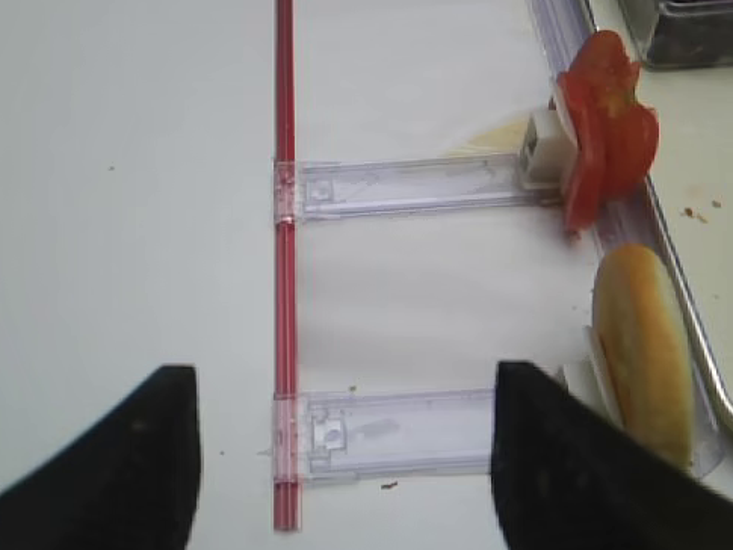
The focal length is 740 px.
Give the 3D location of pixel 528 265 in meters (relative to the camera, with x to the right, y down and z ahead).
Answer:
(0.081, -0.005, 0.376)

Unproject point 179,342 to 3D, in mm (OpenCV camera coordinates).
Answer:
(-91, 33, 359)

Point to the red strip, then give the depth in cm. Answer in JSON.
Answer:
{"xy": [286, 218], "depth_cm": 39.4}

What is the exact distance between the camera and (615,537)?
0.243 feet

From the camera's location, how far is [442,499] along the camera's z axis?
0.320 m

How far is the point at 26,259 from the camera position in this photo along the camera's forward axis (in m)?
0.386

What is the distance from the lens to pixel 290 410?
0.340 meters

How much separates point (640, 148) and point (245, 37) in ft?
0.837

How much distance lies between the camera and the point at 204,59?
0.458 m

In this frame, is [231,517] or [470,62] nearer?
[231,517]

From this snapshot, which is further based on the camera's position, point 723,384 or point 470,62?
point 470,62

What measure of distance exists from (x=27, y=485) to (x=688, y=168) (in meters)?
0.391

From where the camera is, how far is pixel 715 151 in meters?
0.407

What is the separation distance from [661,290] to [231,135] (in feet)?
0.852

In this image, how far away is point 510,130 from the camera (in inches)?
16.57

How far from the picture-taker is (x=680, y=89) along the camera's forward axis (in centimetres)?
43.1

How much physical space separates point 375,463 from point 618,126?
0.194 meters

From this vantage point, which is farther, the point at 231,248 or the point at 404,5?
the point at 404,5
